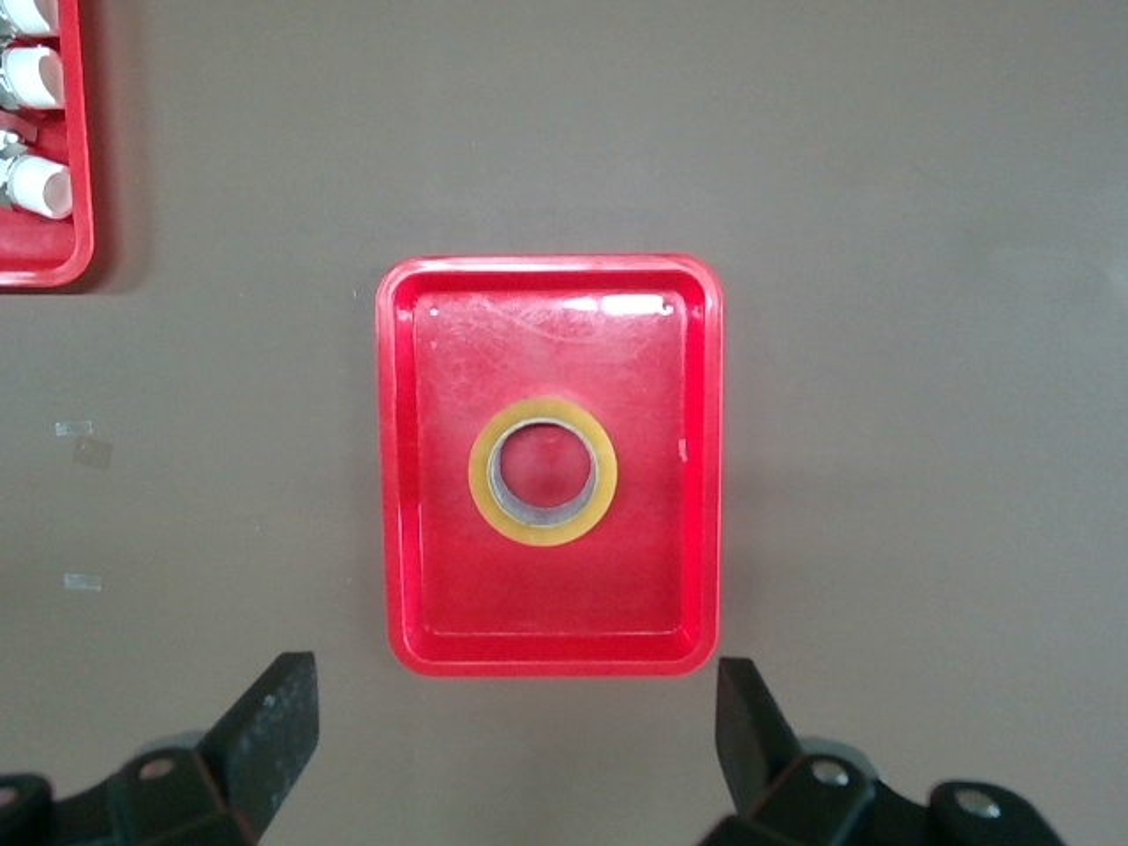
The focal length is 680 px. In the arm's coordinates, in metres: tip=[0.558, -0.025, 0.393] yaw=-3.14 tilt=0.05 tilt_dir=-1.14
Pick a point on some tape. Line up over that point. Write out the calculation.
Tape: pixel (526, 524)
Going straight down, the gripper lands at: (560, 463)
Error right in the picture ≈ -0.025 m
Error up in the picture ≈ -0.039 m
Picture right, in the arm's axes = (cos(yaw), sin(yaw)) = (cos(-3.14), sin(-3.14)) = (-1.000, -0.002)
Picture up, in the arm's axes = (-sin(yaw), cos(yaw)) = (0.002, -1.000)
Move = error right × picture right + error up × picture up = -0.025 × (-1.000, -0.002) + (-0.039) × (0.002, -1.000) = (0.025, 0.039) m
Target = tip + move = (0.558, -0.025) + (0.025, 0.039) = (0.583, 0.014) m
Distance to move = √(0.025² + 0.039²) = 0.046 m
Lined up to begin with (within 0.02 m)? 0.046 ≥ 0.02, so no
